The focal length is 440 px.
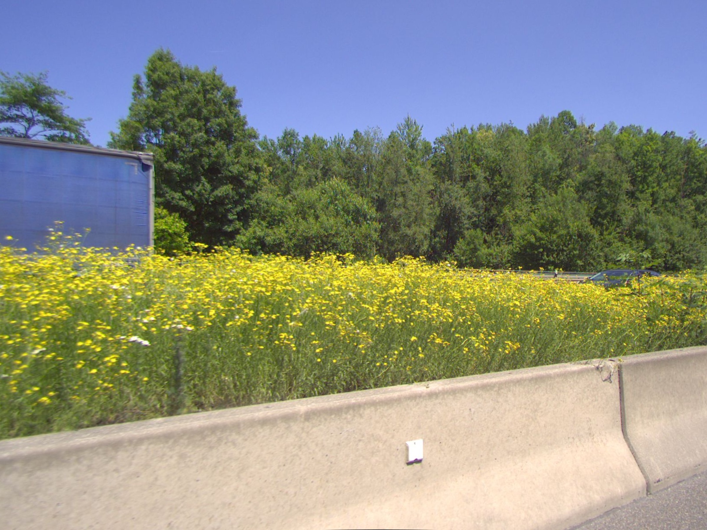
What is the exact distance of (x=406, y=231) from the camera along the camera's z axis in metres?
49.4

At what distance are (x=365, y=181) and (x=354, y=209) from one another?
37.7 m

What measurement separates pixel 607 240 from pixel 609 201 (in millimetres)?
6651

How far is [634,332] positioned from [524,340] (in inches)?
52.8

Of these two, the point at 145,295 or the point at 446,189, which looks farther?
the point at 446,189

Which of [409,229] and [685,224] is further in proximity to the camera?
[685,224]

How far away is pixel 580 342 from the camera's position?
3.51m

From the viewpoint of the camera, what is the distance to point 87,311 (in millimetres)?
2134

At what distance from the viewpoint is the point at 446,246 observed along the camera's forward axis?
5017cm

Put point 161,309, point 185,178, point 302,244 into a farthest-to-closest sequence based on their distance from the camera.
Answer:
point 302,244, point 185,178, point 161,309

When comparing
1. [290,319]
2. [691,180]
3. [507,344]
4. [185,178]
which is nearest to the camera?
[290,319]

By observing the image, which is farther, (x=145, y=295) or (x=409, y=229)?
(x=409, y=229)

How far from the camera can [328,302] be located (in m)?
2.84

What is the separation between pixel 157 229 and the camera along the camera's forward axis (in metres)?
11.7

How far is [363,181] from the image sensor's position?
2607 inches

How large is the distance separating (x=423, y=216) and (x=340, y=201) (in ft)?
109

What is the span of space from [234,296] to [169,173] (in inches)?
408

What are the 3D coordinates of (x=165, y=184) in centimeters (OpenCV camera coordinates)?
(-488, -201, 1172)

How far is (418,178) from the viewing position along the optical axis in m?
48.8

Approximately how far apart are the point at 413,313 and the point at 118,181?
10624 mm

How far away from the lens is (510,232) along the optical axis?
2031 inches

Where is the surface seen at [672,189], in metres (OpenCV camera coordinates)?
(53.16, -12.07, 69.18)

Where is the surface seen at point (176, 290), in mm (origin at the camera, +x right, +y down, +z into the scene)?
(-1146, 160, 2922)
